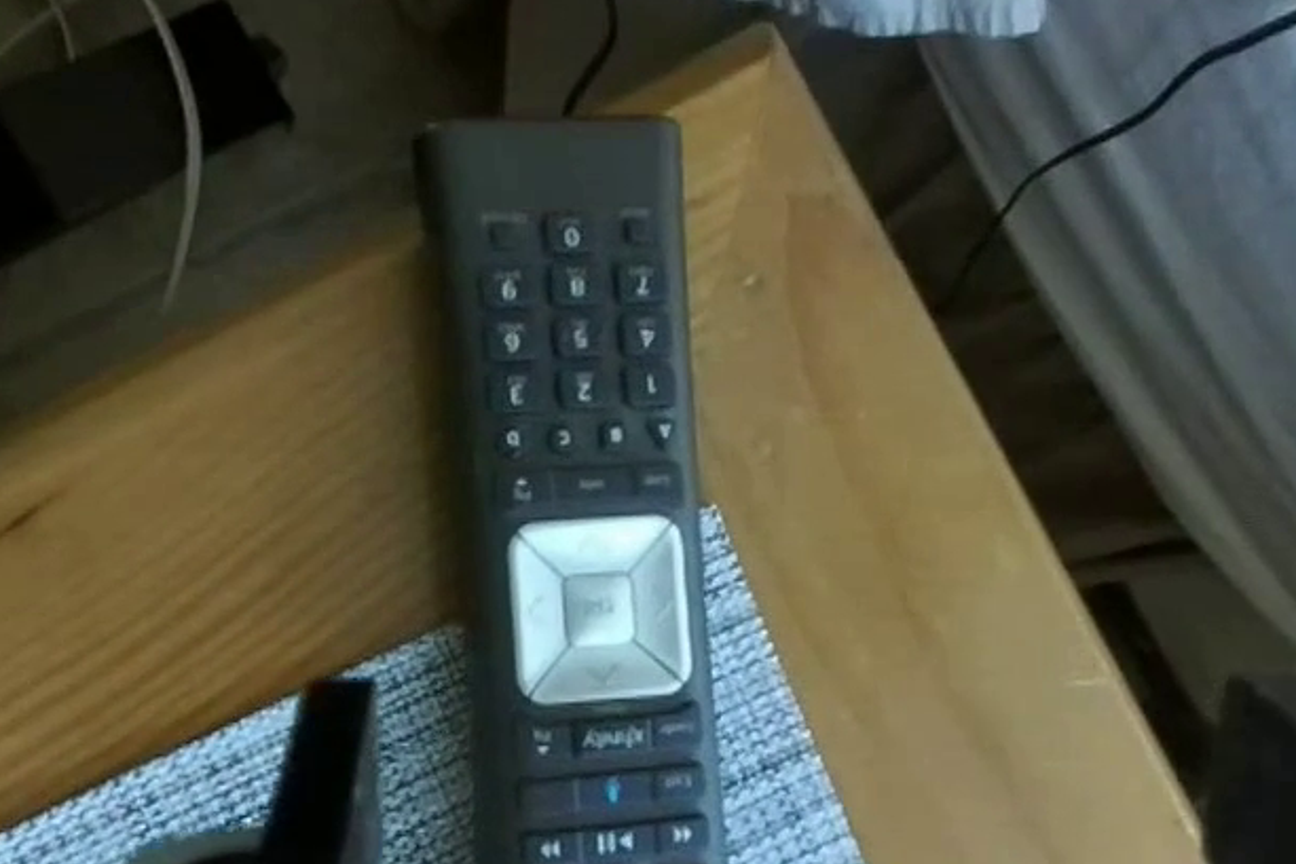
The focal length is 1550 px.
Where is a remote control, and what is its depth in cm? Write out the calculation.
Position in the image: (552, 193)
Edge pixels: (474, 609), (704, 593)
Apparent span = sqrt((704 - 474)^2 + (609 - 593)^2) = 231 px
True span ≈ 4.4 cm
Distance from the camera = focal length * true span / apparent span = 1550 * 4.4 / 231 = 29.5 cm
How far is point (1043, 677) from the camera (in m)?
0.344
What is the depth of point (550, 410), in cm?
29.3
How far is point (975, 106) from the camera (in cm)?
66.4
